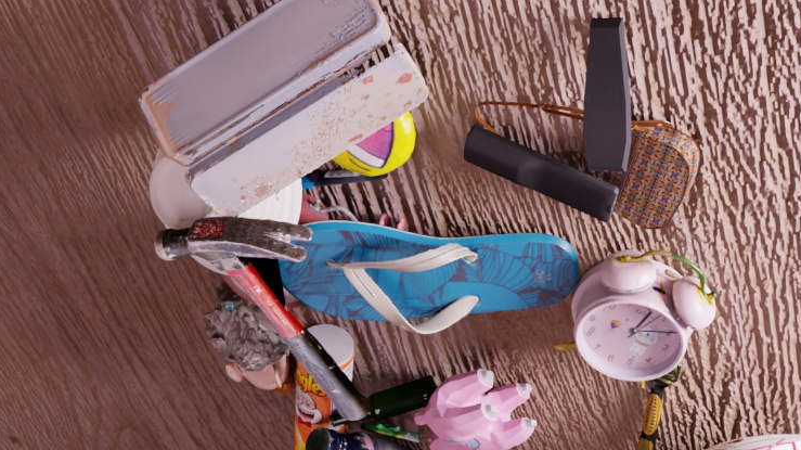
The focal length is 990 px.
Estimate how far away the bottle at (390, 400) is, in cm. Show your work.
Edges: (332, 425), (437, 386)
True size across the line of sight ≈ 12.5 cm
Size in the image = sqrt((437 - 332)^2 + (425 - 386)^2) = 112 px
Distance from the camera = focal length * true size / size in the image = 990 * 12.5 / 112 = 110.5 cm
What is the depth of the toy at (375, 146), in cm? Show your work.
Edges: (336, 165), (414, 118)
True size across the line of sight ≈ 8.3 cm
Size in the image = sqrt((414 - 336)^2 + (165 - 118)^2) = 91 px
Distance from the camera = focal length * true size / size in the image = 990 * 8.3 / 91 = 90.3 cm
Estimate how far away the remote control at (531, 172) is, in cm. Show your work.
Edges: (465, 140), (614, 206)
True size across the line of sight ≈ 14.3 cm
Size in the image = sqrt((614 - 465)^2 + (206 - 140)^2) = 163 px
Distance from the camera = focal length * true size / size in the image = 990 * 14.3 / 163 = 86.9 cm
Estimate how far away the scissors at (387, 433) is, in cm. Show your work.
Edges: (362, 424), (420, 437)
True size across the line of sight ≈ 6.7 cm
Size in the image = sqrt((420 - 362)^2 + (437 - 424)^2) = 59 px
Distance from the camera = focal length * true size / size in the image = 990 * 6.7 / 59 = 112.4 cm
